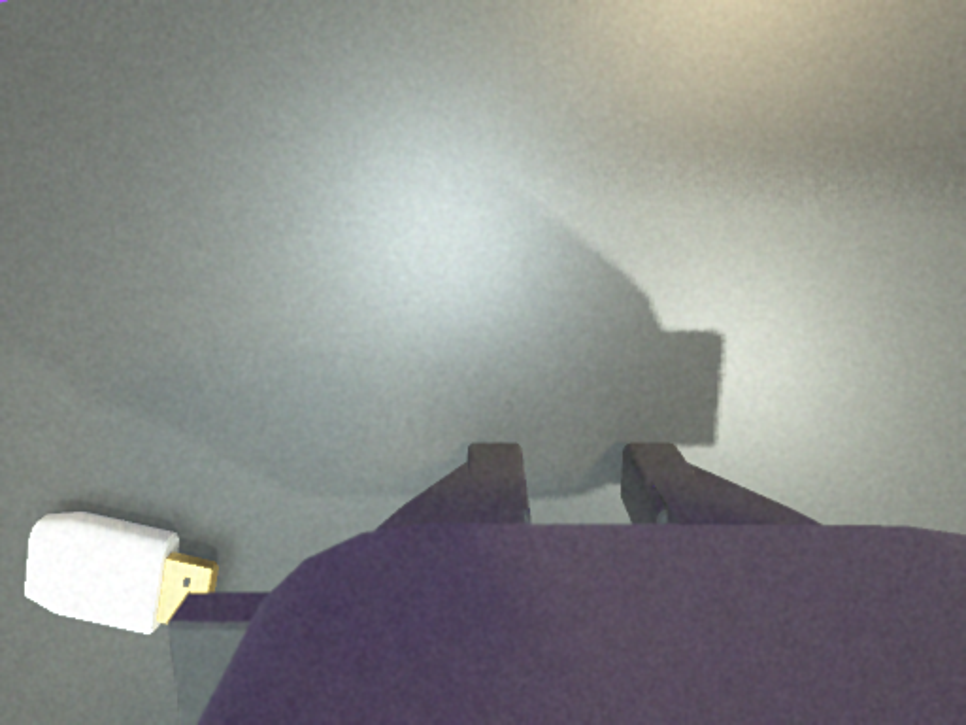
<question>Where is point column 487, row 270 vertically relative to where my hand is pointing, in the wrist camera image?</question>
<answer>Just 1.4 inches up.</answer>
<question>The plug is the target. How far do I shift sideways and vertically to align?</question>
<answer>Slide 3.4 inches left and 0.7 inches down.</answer>
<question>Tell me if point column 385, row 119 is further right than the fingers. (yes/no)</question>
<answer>No</answer>
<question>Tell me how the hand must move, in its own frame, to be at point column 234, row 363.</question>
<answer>Head 2.4 inches left, 0.8 inches up and 0.2 inches forward.</answer>
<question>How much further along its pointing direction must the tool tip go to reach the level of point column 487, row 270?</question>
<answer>About 0.2 inches, forward only.</answer>
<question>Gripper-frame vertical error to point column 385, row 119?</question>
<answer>Jog 2.4 inches up.</answer>
